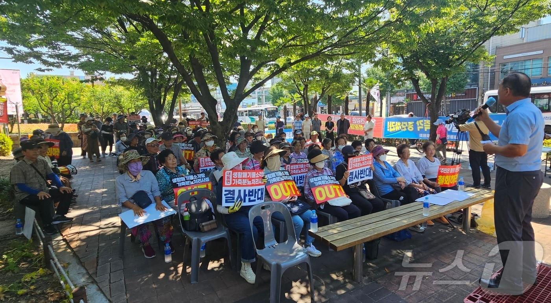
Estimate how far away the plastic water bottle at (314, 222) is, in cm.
366.0
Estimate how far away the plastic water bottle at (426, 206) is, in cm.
420.3
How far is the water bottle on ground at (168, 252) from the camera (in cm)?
419.9
